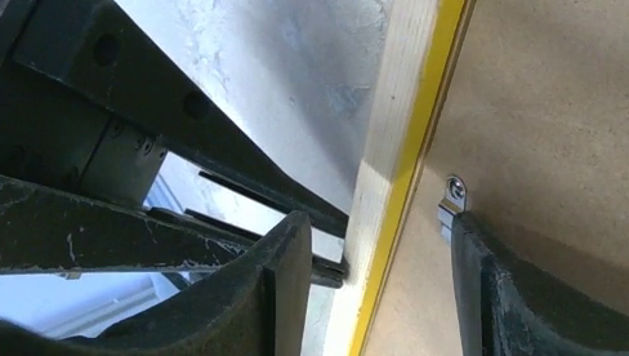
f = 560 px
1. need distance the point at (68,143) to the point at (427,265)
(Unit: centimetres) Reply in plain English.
Roughly 10.6 cm.
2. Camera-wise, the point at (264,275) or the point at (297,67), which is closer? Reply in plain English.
Looks like the point at (264,275).
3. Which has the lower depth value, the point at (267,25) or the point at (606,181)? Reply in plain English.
Looks like the point at (606,181).
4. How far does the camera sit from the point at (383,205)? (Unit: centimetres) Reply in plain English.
The camera is 16.8 cm from the point at (383,205).
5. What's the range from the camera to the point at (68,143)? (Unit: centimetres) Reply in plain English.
Somewhere near 15.3 cm.
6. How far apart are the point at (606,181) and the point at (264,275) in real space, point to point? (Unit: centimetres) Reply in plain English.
The distance is about 6.7 cm.
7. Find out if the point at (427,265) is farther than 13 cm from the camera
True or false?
true
